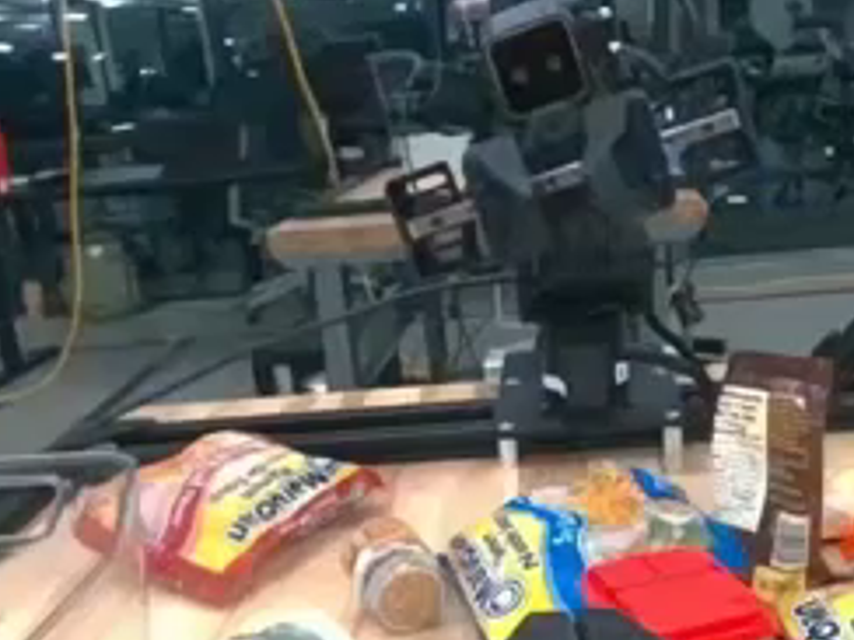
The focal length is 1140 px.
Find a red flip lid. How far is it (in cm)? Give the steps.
Location: (666, 589)
Endpoints: (589, 601), (764, 601)
Apparent size = 764 - 589 = 175 px
Real size: about 6.0 cm
Distance = focal length * real size / apparent size = 1140 * 6.0 / 175 = 39.1 cm
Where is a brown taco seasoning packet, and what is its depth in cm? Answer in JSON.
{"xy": [768, 438], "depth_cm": 53.6}
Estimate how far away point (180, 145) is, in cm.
458.7
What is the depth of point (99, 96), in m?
4.535
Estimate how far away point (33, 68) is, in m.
4.534
